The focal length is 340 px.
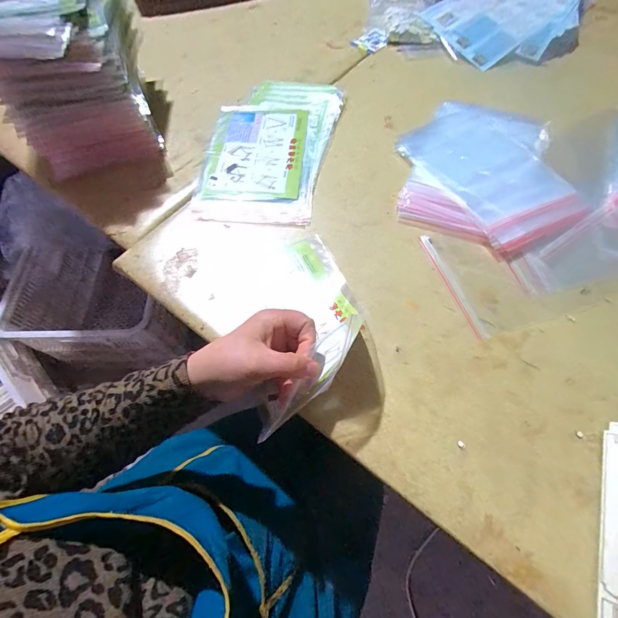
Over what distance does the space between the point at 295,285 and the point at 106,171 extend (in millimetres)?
358

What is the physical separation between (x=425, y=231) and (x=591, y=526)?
0.357m

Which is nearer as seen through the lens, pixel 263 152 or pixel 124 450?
pixel 124 450

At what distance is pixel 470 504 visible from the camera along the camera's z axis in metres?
0.323

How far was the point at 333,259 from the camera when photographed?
45.1cm

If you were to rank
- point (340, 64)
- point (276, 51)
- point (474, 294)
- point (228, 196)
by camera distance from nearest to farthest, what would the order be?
point (474, 294)
point (228, 196)
point (340, 64)
point (276, 51)

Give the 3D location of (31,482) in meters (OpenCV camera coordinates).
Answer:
(-0.255, 0.159, 0.313)

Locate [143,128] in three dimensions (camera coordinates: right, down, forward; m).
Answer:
(-0.250, -0.272, 0.514)

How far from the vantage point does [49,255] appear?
1.071 meters

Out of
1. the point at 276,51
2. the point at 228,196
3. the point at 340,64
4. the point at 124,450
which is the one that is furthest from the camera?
the point at 276,51

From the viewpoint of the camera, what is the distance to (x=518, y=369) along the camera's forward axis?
1.247 ft

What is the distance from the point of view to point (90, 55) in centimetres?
41.0

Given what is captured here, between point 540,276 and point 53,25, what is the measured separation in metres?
0.667

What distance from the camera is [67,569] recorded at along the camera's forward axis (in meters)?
0.223

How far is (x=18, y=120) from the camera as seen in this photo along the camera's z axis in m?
0.459

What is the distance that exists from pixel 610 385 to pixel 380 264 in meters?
0.283

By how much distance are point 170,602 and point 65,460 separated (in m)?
0.161

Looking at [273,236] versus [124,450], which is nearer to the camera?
[124,450]

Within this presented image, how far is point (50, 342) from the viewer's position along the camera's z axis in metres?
0.927

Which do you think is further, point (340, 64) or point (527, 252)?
point (340, 64)

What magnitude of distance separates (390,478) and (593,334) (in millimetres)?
288

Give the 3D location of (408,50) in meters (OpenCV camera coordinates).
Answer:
(0.197, -0.514, 0.677)

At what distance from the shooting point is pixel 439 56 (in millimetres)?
664
